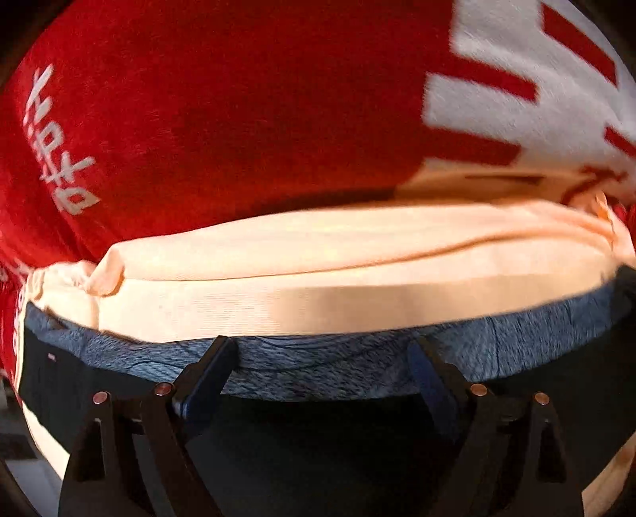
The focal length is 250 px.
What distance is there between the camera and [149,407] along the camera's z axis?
0.193ft

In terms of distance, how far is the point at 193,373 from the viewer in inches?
3.31

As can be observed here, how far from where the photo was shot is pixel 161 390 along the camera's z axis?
0.070 m
